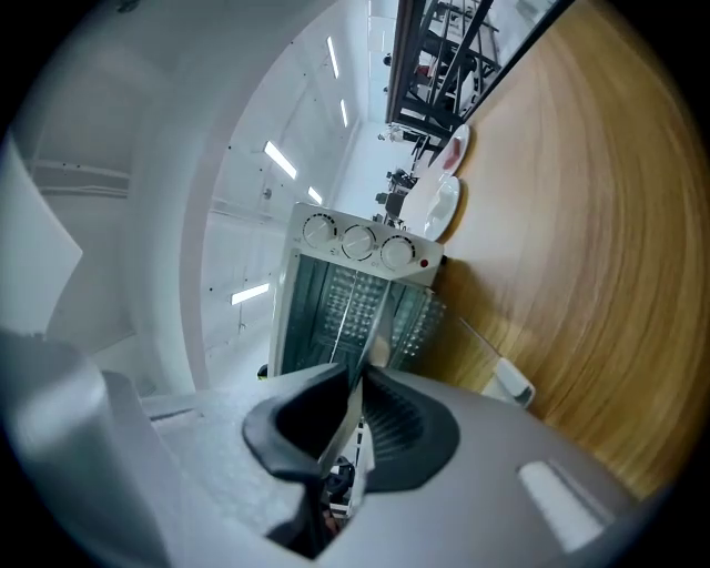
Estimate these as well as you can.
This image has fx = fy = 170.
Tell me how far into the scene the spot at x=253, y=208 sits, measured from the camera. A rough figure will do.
about 2.96 m
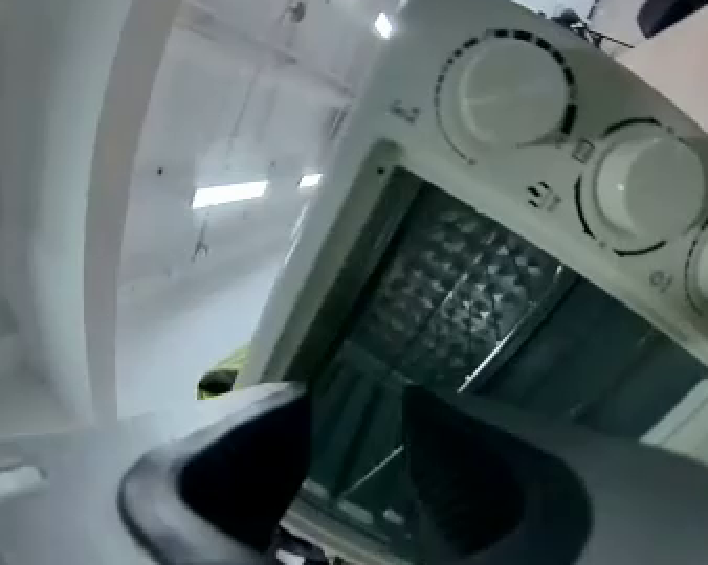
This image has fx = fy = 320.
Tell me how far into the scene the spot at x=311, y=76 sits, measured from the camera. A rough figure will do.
about 3.76 m
